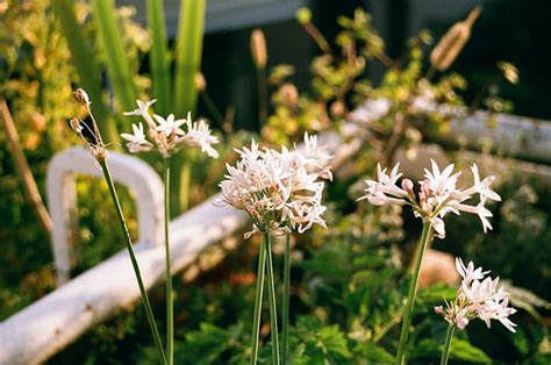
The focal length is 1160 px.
The direct distance between the dried seed pod near x=453, y=42 and the white flower cluster near x=433, y=194 works out to 16 inches.
For the dried seed pod near x=453, y=42 versus the white flower cluster near x=433, y=194, closer to the camera is the white flower cluster.
